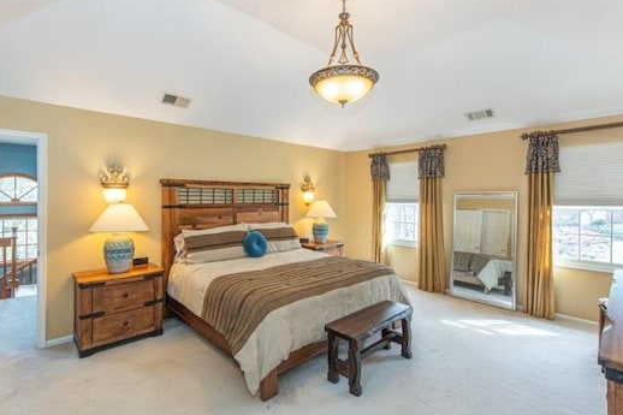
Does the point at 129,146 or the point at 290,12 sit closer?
the point at 290,12

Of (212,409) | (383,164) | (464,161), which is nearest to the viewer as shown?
(212,409)

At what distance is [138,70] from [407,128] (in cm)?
395

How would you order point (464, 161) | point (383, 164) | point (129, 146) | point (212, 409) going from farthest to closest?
point (383, 164) > point (464, 161) > point (129, 146) > point (212, 409)

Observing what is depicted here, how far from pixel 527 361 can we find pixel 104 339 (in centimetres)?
404

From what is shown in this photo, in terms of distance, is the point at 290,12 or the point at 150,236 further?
the point at 150,236

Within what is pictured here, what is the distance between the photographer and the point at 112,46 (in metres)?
2.77

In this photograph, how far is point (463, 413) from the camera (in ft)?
7.79

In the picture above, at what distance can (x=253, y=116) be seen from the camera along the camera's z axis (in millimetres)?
4430

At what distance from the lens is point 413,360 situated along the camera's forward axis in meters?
3.08

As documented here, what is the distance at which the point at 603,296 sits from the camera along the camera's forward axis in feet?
12.9

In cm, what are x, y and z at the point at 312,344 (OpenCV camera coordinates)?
(0, 120, 285)

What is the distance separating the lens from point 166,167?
13.1 ft

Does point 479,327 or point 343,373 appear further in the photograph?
point 479,327

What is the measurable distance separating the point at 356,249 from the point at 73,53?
17.6 feet

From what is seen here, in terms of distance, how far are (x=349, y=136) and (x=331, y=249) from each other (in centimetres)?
215

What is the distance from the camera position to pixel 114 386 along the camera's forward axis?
8.40 ft

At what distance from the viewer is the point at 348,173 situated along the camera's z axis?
21.7 feet

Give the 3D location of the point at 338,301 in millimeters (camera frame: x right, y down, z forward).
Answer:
(239, 846, 2937)

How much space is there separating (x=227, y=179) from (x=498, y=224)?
13.0ft

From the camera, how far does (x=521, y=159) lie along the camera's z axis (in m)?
4.44

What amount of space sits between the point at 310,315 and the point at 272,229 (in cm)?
209

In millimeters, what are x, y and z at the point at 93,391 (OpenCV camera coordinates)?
(-1719, 1437, 2487)
